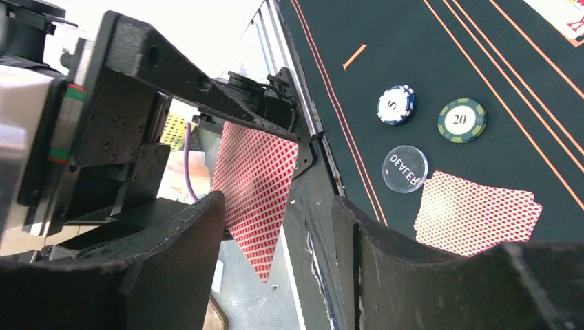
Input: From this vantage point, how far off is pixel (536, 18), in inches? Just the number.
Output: 9.4
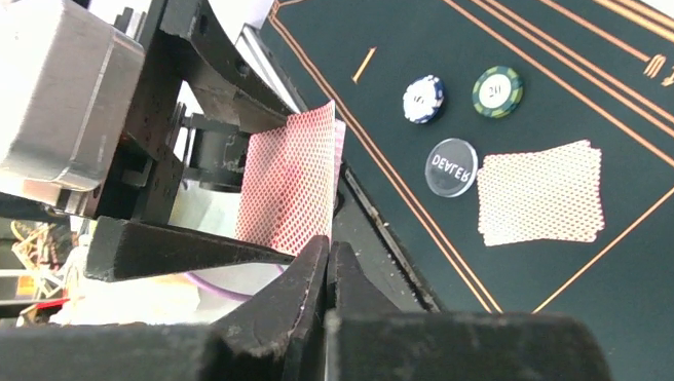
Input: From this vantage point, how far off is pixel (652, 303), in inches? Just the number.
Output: 10.0
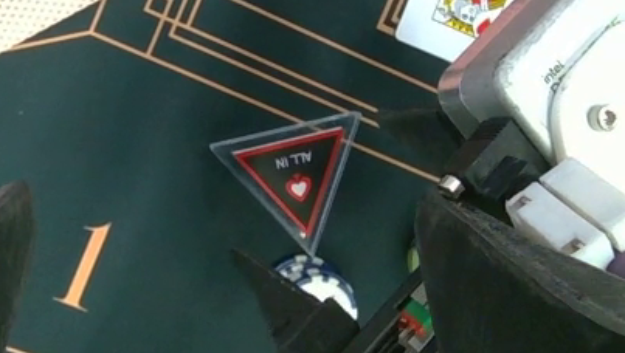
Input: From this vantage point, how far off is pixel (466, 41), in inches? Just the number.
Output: 13.1
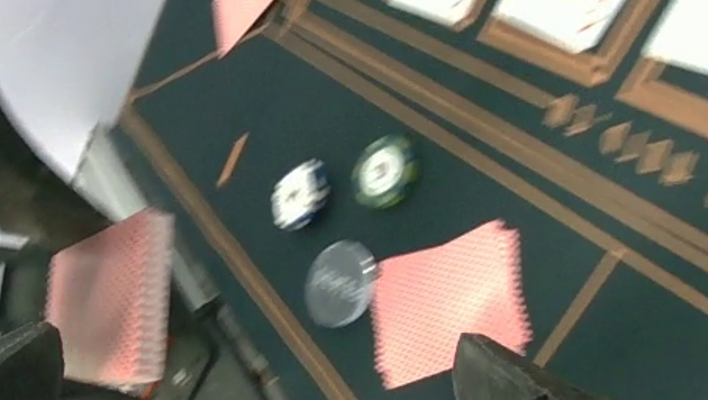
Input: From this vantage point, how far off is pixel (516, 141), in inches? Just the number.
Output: 13.4
